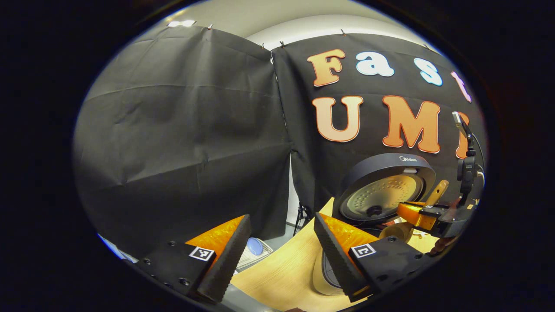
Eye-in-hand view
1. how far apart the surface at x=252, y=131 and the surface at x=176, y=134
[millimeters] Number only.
441
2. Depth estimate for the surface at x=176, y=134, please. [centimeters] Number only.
42.8
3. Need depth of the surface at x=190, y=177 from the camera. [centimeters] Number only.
48.8
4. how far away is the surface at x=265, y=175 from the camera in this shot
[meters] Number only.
0.902
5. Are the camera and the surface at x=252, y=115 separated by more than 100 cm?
No.
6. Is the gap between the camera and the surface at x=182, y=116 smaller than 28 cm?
No.
